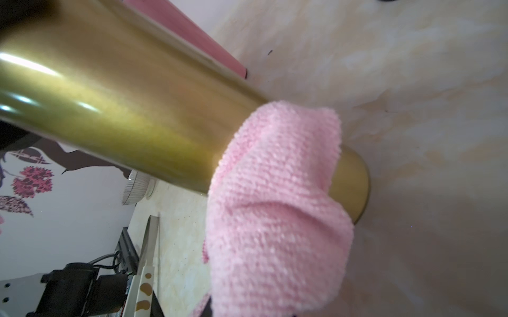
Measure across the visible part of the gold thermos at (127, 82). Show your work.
True size ≈ 5.8 cm
Edge pixels: (100, 156), (150, 21)
Size in pixels = √((150 - 100)² + (156 - 21)²) = 144 px
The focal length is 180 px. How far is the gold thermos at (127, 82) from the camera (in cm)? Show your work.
Distance from the camera = focal length × true size / size in pixels = 180 × 5.8 / 144 = 7.2 cm
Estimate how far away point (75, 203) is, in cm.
57.3
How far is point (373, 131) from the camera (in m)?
0.144
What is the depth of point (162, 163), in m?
0.076
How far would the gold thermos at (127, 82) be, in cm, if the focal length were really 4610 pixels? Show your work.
Distance from the camera = focal length × true size / size in pixels = 4610 × 5.8 / 144 = 185.7 cm
